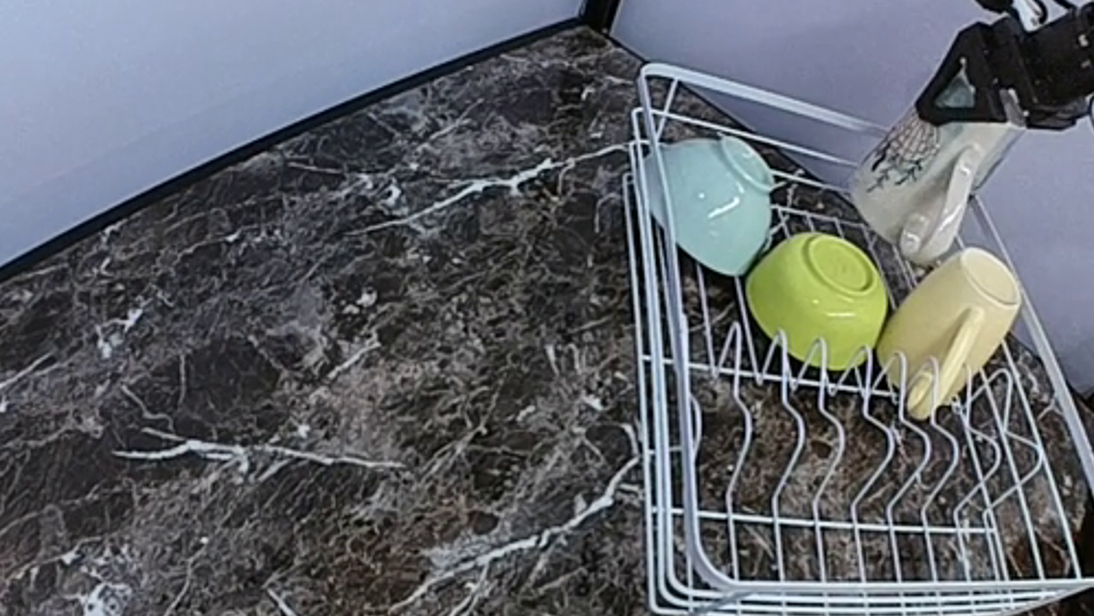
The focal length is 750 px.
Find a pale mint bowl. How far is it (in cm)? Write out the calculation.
Pixel: (715, 178)
Opposite edges: (704, 139), (719, 271)
Size in pixels = √((719 - 704)² + (271 - 139)²) = 133 px
True size ≈ 9.7 cm
Distance from the camera = focal length × true size / size in pixels = 750 × 9.7 / 133 = 54.7 cm
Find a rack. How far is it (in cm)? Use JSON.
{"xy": [803, 503], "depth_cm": 45.8}
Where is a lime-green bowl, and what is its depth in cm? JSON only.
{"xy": [814, 292], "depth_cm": 48.7}
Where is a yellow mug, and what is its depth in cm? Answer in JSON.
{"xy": [950, 325], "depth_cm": 44.9}
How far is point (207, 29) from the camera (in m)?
0.49
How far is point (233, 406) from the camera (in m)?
0.43
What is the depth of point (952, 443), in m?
0.51
